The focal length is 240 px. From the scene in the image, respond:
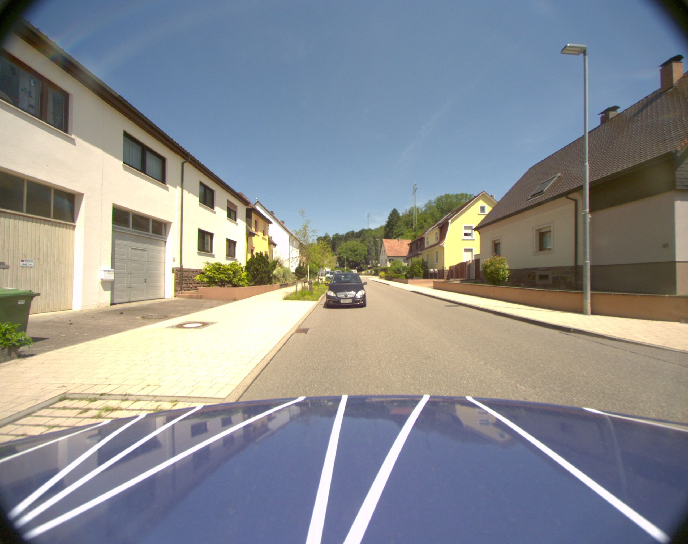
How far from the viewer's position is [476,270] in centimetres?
2176

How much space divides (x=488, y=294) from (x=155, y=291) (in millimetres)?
15904

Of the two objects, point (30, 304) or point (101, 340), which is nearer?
point (30, 304)

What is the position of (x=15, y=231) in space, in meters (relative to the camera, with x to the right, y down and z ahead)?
(-8.54, -1.12, 6.25)

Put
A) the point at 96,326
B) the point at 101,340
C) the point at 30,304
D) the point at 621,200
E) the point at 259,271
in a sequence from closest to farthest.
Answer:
the point at 30,304, the point at 101,340, the point at 96,326, the point at 621,200, the point at 259,271

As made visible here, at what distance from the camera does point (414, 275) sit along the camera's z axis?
31090 mm

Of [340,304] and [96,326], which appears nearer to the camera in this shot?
[96,326]

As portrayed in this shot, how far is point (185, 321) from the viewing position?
7705 mm

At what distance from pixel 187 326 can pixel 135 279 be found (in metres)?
4.95

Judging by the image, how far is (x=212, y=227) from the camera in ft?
49.2

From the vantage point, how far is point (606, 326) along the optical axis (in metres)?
6.52

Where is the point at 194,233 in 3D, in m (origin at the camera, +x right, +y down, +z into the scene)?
(-8.26, -2.24, 13.25)

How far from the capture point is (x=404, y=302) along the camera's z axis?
13336 mm

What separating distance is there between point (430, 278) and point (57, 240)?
3190 cm

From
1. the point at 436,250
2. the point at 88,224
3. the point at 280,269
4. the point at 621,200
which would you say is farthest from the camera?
the point at 436,250

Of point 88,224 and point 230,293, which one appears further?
point 230,293

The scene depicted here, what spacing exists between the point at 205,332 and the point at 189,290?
768 cm

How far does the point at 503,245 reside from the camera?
16813 mm

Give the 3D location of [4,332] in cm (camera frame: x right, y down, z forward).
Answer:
(-584, 99, 414)

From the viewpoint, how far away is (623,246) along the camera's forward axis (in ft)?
31.7

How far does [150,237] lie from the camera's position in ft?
34.4

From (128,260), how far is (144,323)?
410cm

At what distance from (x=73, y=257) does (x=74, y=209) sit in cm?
148
